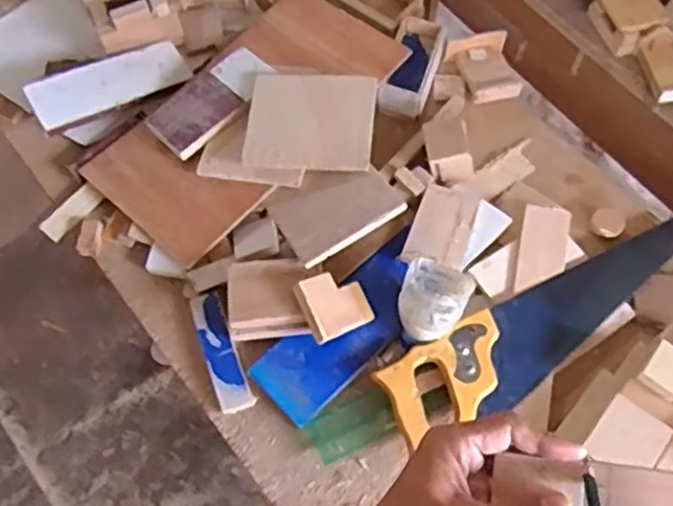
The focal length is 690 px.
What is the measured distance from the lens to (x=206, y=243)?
753 mm

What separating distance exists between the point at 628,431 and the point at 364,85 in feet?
1.465

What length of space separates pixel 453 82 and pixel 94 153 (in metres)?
0.447

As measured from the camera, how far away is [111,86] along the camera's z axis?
0.831 metres

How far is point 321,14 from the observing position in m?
0.873

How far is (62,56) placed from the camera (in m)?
0.874

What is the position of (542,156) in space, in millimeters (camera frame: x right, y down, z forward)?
(248, -116, 813)

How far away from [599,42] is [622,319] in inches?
15.05

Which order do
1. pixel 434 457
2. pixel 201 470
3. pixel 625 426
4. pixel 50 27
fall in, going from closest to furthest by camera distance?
pixel 434 457 < pixel 625 426 < pixel 50 27 < pixel 201 470

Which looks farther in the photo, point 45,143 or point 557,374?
point 45,143

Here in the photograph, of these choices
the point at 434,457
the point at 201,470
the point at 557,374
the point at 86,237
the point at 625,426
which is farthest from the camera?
the point at 201,470

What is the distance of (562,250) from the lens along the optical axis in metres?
0.738

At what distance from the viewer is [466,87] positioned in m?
0.857

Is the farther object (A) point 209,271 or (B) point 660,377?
(A) point 209,271

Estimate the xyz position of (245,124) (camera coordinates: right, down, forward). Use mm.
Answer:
(-103, -145, 777)

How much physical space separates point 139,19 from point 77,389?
3.031ft

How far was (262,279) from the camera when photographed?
2.273 feet

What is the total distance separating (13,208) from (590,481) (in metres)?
1.696

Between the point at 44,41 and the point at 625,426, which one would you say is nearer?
the point at 625,426

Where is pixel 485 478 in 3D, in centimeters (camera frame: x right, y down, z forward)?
(8.9, 13.4, 40.9)

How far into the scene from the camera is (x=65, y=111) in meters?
0.805

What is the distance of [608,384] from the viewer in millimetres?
671

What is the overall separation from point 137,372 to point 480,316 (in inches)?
39.80
